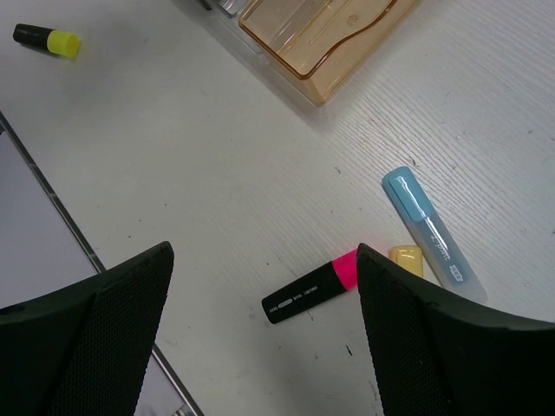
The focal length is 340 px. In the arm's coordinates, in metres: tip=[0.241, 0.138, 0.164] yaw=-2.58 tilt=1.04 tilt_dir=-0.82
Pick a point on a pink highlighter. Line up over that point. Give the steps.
Pink highlighter: pixel (332, 279)
Going straight down, the gripper lands at: (324, 252)
Error right in the image ≈ 0.009 m
Error up in the image ≈ -0.021 m
Image right, in the arm's axes = (cos(yaw), sin(yaw)) = (cos(-2.58), sin(-2.58)) = (-0.846, -0.533)
Image up, in the arm's axes = (-sin(yaw), cos(yaw)) = (0.533, -0.846)
Move = error right × image right + error up × image up = 0.009 × (-0.846, -0.533) + (-0.021) × (0.533, -0.846) = (-0.019, 0.013) m
Goal = tip + move = (0.241, 0.138) + (-0.019, 0.013) = (0.222, 0.151) m
Distance to move = √((-0.019)² + 0.013²) = 0.023 m
Lined up before the move (within 0.02 m)? 0.023 ≥ 0.02, so no
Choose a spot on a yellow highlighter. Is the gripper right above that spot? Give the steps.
Yellow highlighter: pixel (58, 42)
Going straight down, the gripper lands at: (324, 252)
Error right in the image ≈ -0.309 m
Error up in the image ≈ 0.244 m
Image right, in the arm's axes = (cos(yaw), sin(yaw)) = (cos(-2.58), sin(-2.58)) = (-0.846, -0.533)
Image up, in the arm's axes = (-sin(yaw), cos(yaw)) = (0.533, -0.846)
Move = error right × image right + error up × image up = -0.309 × (-0.846, -0.533) + 0.244 × (0.533, -0.846) = (0.391, -0.042) m
Goal = tip + move = (0.241, 0.138) + (0.391, -0.042) = (0.632, 0.096) m
Distance to move = √(0.391² + (-0.042)²) = 0.393 m
Lined up (within 0.02 m)? 0.393 ≥ 0.02, so no
